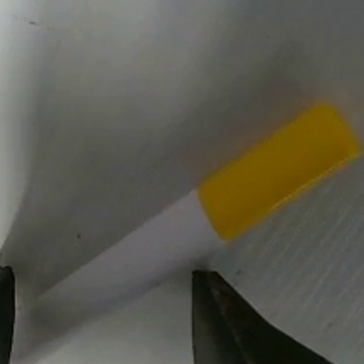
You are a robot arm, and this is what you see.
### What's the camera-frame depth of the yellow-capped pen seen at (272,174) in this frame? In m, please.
about 0.129 meters

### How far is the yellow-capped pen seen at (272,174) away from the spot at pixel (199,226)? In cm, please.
about 2.0 centimeters

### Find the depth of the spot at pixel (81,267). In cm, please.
about 14.6 centimeters

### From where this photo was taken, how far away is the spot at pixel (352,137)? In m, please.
about 0.129 meters

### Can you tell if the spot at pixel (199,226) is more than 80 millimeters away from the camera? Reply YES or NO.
YES

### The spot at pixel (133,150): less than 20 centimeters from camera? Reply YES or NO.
YES

